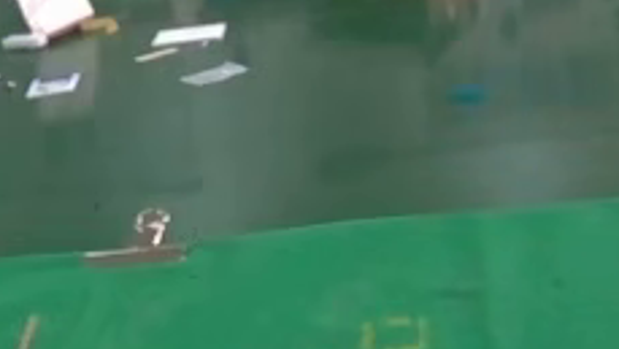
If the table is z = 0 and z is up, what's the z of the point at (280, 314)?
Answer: 0.000 metres.
